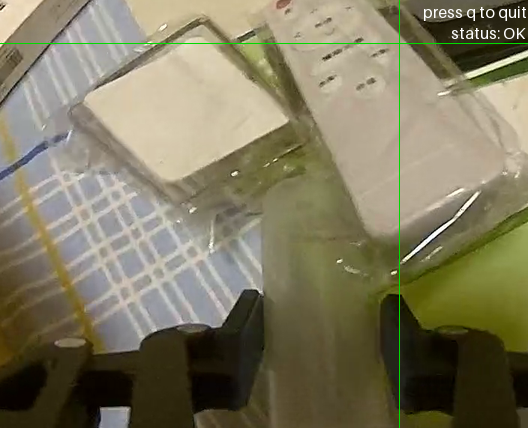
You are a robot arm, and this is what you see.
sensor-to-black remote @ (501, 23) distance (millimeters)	210
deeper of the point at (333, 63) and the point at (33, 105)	point at (33, 105)
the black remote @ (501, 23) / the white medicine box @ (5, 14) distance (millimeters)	213
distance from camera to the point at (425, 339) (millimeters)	103
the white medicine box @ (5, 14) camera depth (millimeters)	212
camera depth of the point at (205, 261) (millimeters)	198
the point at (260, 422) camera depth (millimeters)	174
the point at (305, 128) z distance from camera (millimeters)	181
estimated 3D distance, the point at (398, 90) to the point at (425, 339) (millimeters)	83
